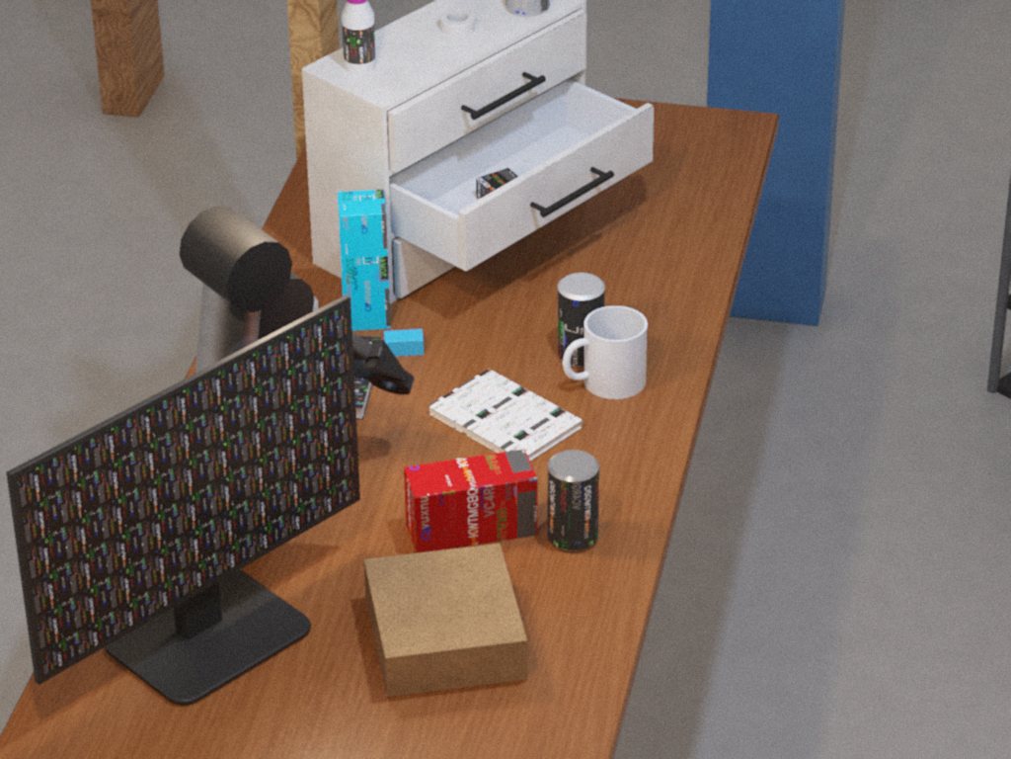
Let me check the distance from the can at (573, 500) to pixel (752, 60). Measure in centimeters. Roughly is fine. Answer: About 195 centimeters apart.
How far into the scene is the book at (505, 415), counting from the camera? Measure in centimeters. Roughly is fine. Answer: Estimated at 399 centimeters.
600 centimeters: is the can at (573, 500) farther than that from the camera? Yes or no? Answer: No
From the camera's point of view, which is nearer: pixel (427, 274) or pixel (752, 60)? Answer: Pixel (427, 274) is nearer.
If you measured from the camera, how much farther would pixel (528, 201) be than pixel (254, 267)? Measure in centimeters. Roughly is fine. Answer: Something like 61 centimeters.
